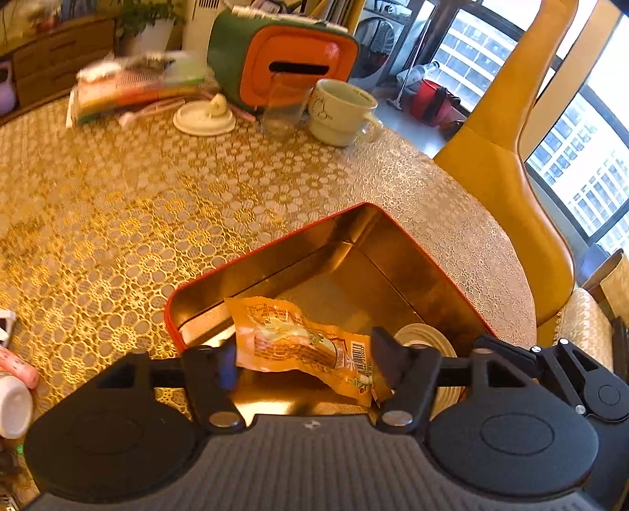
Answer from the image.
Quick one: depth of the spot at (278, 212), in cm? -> roughly 28.8 cm
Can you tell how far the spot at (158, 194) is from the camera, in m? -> roughly 0.256 m
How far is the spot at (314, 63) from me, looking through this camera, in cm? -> roughly 35.0 cm
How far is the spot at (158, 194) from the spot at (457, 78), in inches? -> roughly 111.5 in
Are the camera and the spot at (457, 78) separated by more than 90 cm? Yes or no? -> yes
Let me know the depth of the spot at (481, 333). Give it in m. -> roughly 0.203 m
